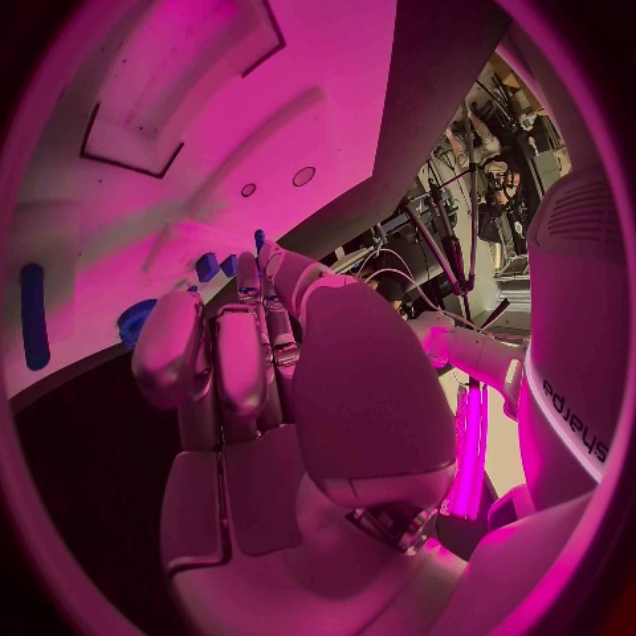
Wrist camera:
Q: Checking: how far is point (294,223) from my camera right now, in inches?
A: approx. 9.2 inches
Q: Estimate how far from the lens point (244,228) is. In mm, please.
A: approx. 167 millimeters
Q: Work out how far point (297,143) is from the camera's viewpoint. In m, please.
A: approx. 0.104 meters
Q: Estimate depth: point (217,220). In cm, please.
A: approx. 13.1 centimeters
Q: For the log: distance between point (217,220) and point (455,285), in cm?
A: approx. 76.6 centimeters
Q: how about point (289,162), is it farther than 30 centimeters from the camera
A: no
